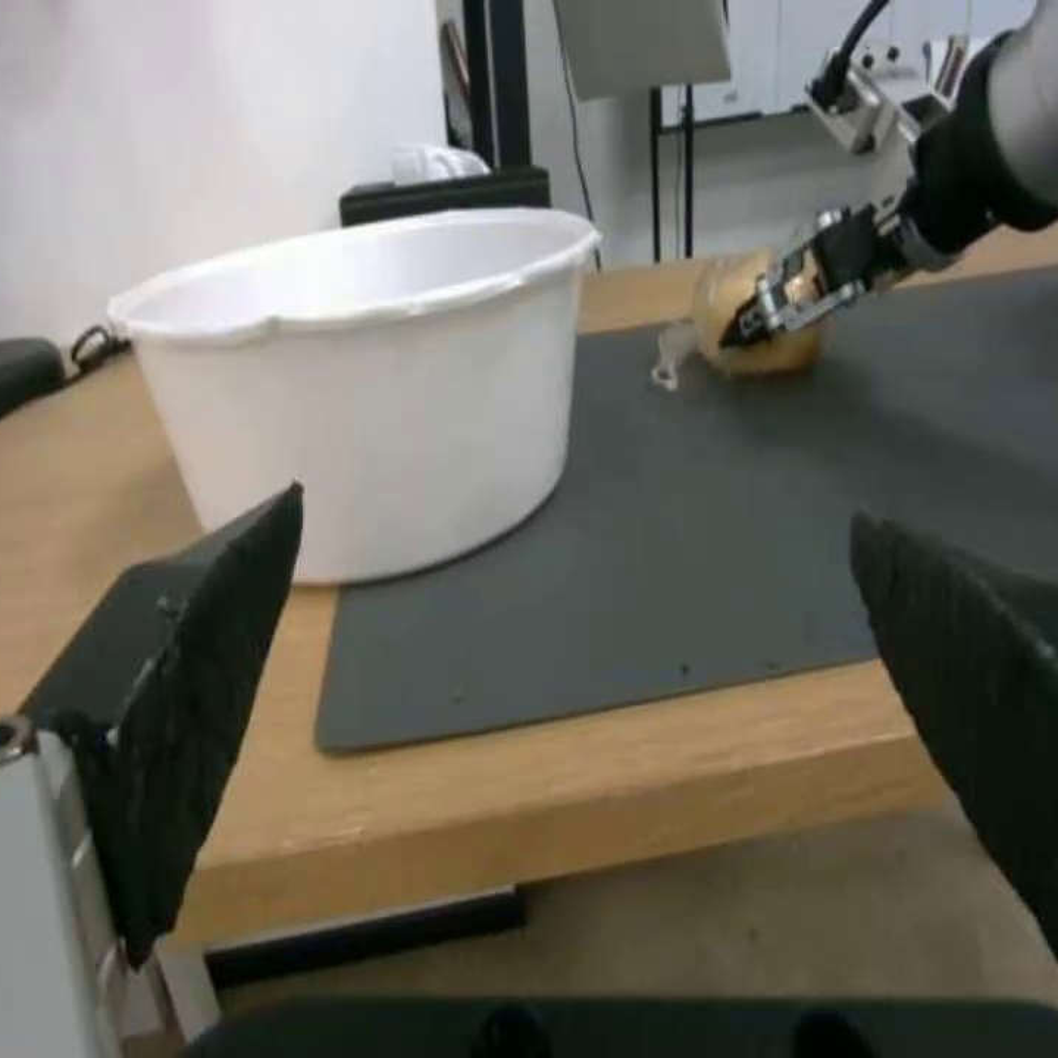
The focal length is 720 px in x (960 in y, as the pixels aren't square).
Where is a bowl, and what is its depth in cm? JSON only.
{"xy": [363, 381], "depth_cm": 26.3}
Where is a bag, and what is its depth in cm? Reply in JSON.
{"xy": [723, 312], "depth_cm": 45.9}
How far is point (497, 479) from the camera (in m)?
0.31
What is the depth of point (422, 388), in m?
0.27
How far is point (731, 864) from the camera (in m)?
1.22
